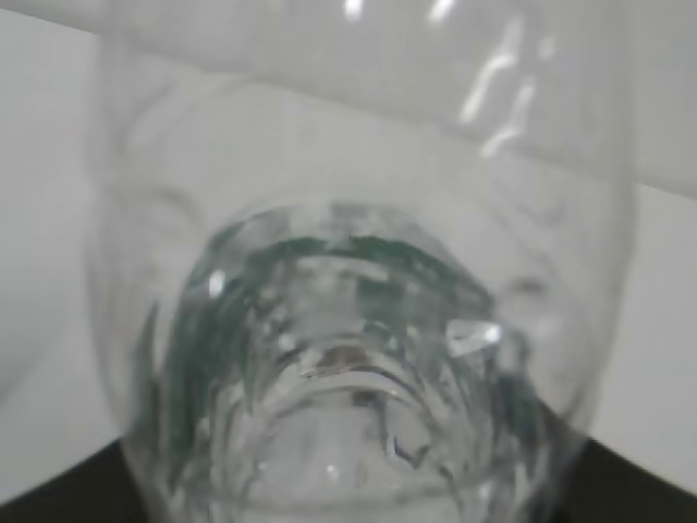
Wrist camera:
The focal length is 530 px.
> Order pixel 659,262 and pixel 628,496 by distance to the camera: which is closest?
Pixel 628,496
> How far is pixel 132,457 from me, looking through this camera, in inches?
2.9 inches
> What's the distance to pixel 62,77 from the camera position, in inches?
19.9 inches
